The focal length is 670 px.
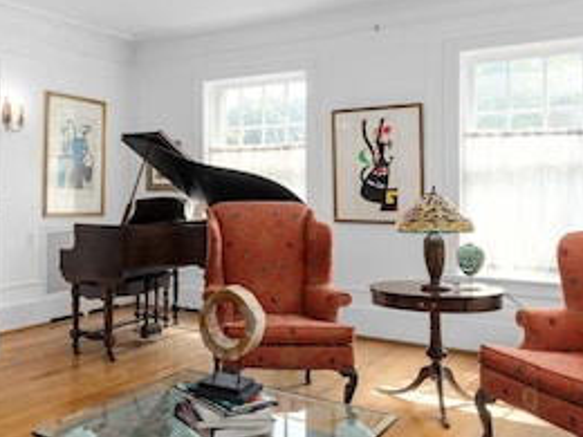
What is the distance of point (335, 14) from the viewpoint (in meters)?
5.79

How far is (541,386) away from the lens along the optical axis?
312 cm

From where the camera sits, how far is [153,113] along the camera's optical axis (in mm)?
6644

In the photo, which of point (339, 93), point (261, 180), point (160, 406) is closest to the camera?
point (160, 406)

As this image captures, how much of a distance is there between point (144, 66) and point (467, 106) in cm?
309

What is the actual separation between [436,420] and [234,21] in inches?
150

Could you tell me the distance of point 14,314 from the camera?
18.1 feet

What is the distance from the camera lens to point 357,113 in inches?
225

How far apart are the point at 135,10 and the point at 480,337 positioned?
373cm

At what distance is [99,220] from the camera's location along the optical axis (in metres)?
6.42

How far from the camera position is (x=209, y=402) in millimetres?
2353

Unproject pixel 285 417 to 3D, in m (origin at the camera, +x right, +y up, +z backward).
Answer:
(-0.04, -0.72, -2.50)

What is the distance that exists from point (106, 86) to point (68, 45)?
652 mm

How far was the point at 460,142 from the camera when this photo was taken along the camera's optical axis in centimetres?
542

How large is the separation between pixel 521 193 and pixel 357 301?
1440mm

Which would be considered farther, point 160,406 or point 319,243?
point 319,243

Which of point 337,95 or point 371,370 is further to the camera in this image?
point 337,95

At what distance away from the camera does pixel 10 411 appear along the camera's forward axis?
3.45m

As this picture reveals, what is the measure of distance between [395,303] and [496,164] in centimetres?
194

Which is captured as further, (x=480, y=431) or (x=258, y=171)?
(x=258, y=171)

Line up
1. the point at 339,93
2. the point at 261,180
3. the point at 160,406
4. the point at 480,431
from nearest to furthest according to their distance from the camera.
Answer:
the point at 160,406 < the point at 480,431 < the point at 261,180 < the point at 339,93

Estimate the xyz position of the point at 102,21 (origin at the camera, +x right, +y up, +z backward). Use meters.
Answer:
(-1.72, 1.81, -5.89)

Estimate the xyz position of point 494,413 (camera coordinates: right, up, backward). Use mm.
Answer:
(1034, -1041, -3999)
